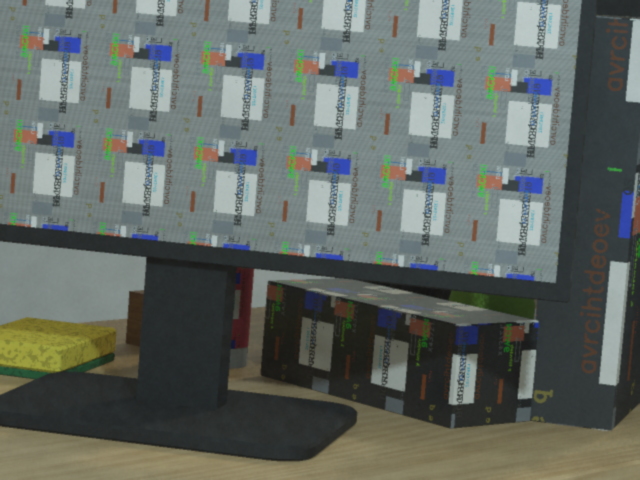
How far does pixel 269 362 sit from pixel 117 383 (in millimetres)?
162

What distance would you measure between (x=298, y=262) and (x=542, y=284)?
0.16 m

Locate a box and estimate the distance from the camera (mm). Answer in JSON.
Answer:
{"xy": [400, 351], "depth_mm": 1617}

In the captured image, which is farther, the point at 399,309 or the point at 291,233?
the point at 399,309

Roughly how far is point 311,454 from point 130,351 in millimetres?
379

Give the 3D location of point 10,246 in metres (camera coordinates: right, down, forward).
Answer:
(-0.593, 0.012, 4.497)

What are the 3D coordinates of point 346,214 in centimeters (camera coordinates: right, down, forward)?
(1.7, -1.6, 148.8)

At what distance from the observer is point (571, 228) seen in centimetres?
145.7

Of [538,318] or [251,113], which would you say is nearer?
[251,113]

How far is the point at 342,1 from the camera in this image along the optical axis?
4.842 feet

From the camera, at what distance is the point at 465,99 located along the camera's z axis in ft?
4.80

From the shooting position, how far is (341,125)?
148.3 centimetres

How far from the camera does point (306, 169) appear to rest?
1.49 meters

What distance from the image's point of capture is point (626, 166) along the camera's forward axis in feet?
5.25

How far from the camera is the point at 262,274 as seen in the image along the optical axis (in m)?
4.56

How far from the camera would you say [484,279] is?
4.830 feet

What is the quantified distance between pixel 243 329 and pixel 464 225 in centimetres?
32.8

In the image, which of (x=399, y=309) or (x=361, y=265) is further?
(x=399, y=309)
